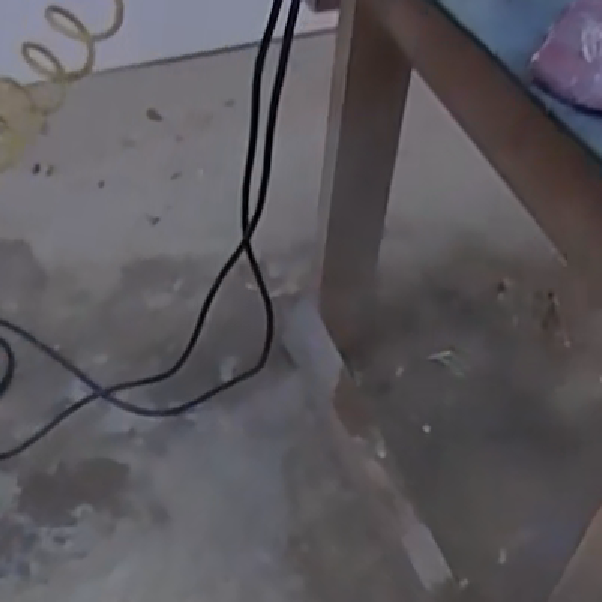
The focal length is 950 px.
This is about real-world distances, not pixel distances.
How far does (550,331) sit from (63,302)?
0.768m

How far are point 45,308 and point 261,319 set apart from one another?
1.138ft

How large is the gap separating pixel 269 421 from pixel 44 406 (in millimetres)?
324

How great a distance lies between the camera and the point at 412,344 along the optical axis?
1495 millimetres

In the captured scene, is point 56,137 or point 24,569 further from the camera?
point 56,137

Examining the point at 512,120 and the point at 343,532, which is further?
the point at 343,532

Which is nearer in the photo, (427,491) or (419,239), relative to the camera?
(427,491)

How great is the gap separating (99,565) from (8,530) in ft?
0.426

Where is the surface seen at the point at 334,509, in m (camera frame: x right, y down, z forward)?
(0.041, 0.270, 1.281)

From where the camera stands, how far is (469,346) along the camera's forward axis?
1.502 m

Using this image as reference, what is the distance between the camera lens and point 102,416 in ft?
4.483

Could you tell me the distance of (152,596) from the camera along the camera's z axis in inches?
46.93

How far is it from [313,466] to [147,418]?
24.7 centimetres

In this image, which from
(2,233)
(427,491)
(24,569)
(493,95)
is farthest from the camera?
(2,233)

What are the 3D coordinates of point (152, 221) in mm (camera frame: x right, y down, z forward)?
(-266, -143, 1685)

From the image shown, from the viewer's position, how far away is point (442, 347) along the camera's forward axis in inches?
58.86

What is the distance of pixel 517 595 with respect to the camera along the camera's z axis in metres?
1.145

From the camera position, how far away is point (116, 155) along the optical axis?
1755 millimetres

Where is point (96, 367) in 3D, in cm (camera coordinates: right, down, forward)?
(-30.8, 9.8, 143.4)

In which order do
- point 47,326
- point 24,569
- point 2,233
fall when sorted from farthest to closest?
point 2,233 > point 47,326 > point 24,569

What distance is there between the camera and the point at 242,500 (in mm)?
1289

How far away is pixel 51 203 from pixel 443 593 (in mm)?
973

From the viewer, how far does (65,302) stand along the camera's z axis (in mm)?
1501
